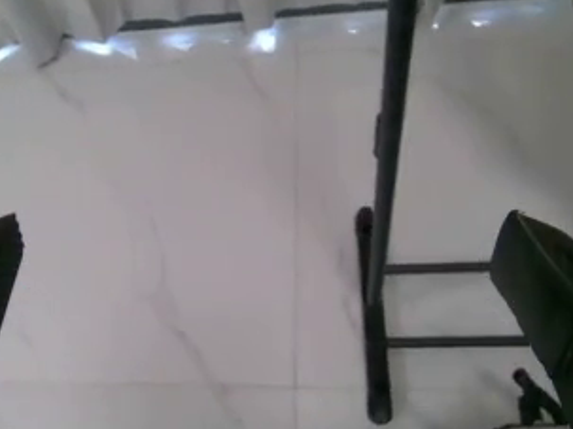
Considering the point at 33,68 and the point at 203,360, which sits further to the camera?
the point at 33,68

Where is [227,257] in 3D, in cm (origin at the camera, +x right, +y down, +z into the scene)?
(-11.9, 8.8, 122.9)

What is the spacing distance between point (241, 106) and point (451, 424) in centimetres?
80.2

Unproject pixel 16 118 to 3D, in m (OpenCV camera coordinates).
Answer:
(-0.663, -0.238, 1.454)

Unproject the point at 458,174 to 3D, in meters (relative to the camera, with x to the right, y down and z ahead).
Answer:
(0.341, -0.078, 1.297)

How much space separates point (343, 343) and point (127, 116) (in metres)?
0.730

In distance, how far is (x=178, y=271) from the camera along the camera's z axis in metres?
1.219

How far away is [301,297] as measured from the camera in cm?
117.7

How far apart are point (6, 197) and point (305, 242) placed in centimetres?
68.4

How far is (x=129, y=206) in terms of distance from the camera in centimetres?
130.4

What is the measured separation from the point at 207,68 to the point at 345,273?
0.622m

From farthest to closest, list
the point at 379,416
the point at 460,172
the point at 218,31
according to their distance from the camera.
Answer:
the point at 218,31 → the point at 460,172 → the point at 379,416

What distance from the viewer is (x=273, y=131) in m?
1.382

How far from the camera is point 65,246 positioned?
1264 mm

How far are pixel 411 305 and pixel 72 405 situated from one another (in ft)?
2.133

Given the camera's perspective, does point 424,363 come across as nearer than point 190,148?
Yes

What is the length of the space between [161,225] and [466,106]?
2.281 feet

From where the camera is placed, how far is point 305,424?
3.456ft

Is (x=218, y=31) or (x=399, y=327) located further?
(x=218, y=31)

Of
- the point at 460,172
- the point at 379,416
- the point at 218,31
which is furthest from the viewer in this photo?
the point at 218,31

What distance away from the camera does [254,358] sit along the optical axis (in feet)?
3.677

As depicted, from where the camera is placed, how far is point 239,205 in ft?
4.240

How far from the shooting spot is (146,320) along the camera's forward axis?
1.168 metres
